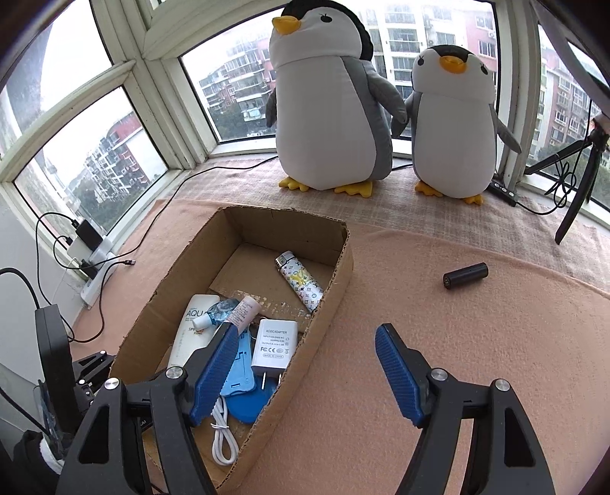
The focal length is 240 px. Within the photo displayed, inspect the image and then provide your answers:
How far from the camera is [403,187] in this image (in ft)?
1.026

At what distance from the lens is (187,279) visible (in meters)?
0.245

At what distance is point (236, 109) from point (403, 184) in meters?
0.413

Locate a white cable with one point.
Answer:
[223,434]

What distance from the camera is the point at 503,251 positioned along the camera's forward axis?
21.2 centimetres

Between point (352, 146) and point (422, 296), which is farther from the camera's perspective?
point (352, 146)

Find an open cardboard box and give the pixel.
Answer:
[332,305]

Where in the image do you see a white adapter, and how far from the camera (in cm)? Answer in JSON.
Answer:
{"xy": [273, 343], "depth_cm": 18.3}

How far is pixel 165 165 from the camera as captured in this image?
522 millimetres

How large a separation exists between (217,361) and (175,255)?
1.019 feet

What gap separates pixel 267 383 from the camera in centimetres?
17.5

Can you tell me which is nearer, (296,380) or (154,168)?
(296,380)

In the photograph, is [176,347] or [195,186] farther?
[195,186]

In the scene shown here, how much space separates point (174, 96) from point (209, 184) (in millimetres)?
262

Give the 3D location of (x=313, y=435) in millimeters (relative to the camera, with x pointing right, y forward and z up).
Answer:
(7, 159, -143)

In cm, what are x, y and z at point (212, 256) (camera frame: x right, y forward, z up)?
(-11.4, 26.9, 0.9)

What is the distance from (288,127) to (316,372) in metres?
0.298

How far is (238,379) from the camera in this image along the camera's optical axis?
0.179 m

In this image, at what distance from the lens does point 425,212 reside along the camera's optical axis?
0.899 ft

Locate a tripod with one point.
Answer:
(588,176)

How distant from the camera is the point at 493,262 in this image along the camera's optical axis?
205 millimetres

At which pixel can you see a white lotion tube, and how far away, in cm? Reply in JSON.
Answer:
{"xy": [193, 331], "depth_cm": 21.0}

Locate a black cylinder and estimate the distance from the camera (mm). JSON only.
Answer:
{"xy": [465, 276], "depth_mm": 195}
